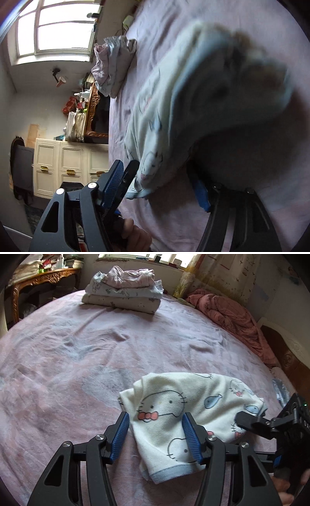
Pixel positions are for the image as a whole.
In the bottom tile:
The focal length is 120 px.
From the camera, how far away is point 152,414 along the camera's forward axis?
0.117 meters

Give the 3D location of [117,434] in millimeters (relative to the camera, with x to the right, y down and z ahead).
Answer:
(-29, 41, 81)

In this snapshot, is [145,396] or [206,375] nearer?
[145,396]

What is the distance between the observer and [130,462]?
3.80 inches

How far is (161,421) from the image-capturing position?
0.112m

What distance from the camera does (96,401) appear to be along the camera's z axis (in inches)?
4.95

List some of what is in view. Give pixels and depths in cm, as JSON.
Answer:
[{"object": "pink bedspread", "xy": [77, 362], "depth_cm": 15.2}, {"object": "folded cat-print pants", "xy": [173, 402], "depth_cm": 12.3}]

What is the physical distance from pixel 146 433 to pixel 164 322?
1.233 ft

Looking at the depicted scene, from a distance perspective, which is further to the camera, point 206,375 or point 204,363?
point 204,363

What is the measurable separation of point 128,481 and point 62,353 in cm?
20.4

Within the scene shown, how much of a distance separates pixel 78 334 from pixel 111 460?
0.240 m

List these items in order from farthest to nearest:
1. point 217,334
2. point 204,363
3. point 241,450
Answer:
point 217,334 > point 204,363 > point 241,450

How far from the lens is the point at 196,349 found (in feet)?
1.033

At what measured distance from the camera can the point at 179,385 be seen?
134 millimetres

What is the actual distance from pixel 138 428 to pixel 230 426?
10.3 centimetres

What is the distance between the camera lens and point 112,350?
0.196m

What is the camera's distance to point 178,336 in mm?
337

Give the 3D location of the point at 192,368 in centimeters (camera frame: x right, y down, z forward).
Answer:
(8.0, -2.4, 25.0)
